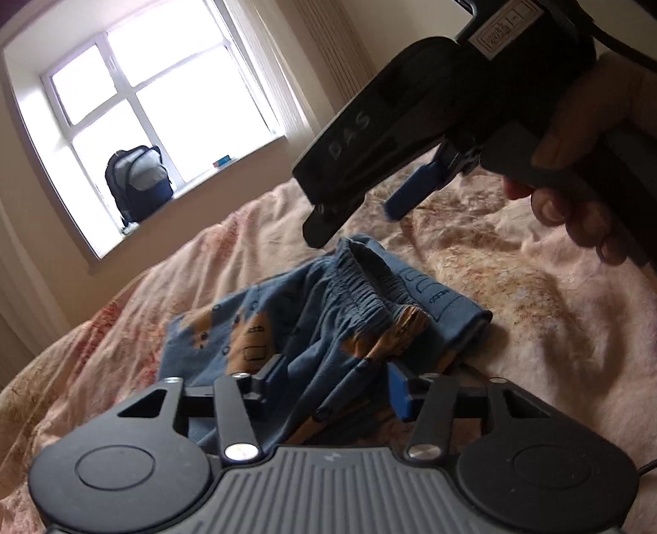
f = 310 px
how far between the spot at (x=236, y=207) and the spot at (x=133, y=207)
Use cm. 59.1 centimetres
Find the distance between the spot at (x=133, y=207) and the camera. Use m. 1.439 metres
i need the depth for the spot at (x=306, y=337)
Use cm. 17.9 centimetres
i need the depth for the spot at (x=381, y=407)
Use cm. 13.8 centimetres
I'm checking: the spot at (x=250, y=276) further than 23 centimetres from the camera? yes
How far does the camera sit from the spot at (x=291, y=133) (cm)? 155.7 centimetres
